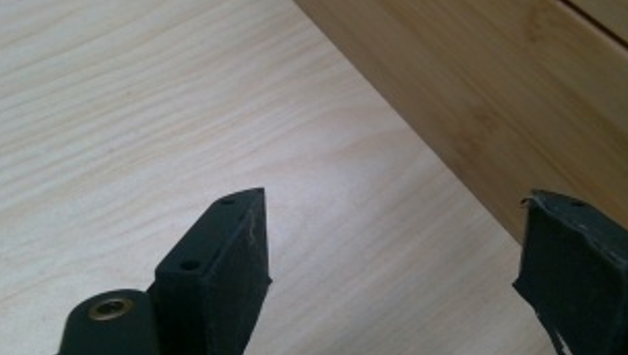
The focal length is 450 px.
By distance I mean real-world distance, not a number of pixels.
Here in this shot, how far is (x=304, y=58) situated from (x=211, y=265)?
0.443 ft

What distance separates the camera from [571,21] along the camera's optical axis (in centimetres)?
9.1

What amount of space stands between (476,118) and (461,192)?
3.1cm

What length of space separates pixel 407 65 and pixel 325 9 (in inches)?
2.08

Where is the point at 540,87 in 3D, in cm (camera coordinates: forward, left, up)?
(10.5, -5.5, 2.2)

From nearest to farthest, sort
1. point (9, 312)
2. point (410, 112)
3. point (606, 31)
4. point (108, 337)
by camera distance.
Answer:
point (108, 337) < point (606, 31) < point (9, 312) < point (410, 112)

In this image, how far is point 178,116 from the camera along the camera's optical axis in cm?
17.5

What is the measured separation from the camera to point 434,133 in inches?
6.15

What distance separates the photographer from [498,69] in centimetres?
11.6

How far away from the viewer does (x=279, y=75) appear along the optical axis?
7.29 inches

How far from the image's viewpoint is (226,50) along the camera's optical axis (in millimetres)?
194

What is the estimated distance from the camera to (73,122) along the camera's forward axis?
0.174 meters

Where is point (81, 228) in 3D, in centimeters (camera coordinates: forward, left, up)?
(15.0, 7.4, -1.6)

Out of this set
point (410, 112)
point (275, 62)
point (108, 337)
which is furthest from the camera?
point (275, 62)

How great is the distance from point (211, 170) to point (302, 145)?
0.108 feet

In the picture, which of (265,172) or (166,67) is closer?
(265,172)

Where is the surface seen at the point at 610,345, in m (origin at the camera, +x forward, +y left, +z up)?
(0.064, -0.046, -0.026)

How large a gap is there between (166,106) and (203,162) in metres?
0.031

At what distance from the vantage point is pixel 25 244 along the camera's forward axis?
0.485ft

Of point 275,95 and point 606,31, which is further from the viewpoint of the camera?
point 275,95

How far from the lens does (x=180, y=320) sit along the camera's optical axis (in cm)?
6.9

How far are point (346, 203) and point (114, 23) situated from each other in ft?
0.433

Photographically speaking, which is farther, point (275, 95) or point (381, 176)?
point (275, 95)
